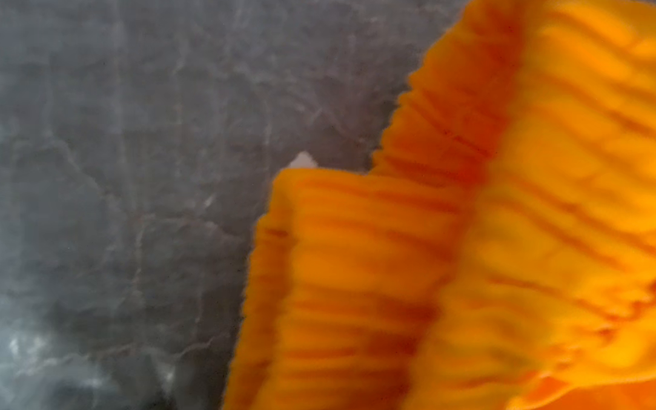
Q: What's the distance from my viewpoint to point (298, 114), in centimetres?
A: 8.7
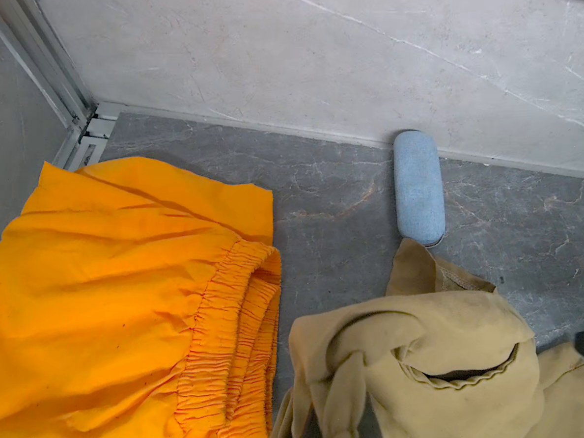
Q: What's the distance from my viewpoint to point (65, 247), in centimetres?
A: 35.3
